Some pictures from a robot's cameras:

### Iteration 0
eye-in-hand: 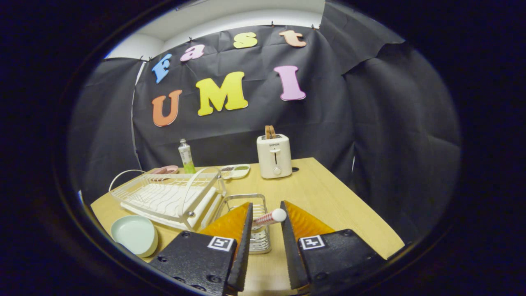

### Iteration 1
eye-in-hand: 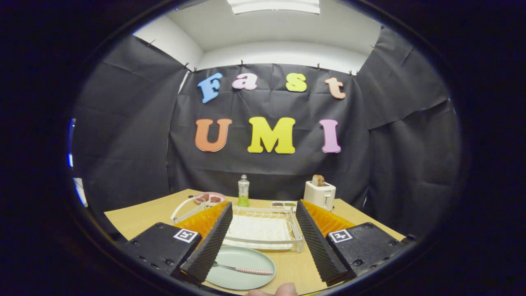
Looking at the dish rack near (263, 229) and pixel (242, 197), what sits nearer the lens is the dish rack near (263, 229).
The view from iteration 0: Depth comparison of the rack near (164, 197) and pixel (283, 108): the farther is pixel (283, 108).
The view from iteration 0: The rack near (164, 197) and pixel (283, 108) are 79.9 centimeters apart.
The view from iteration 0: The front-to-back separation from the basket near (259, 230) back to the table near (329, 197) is 9.6 centimeters.
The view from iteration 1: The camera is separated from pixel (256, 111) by 101.7 centimeters.
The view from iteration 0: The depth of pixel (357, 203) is 25.4 centimeters.
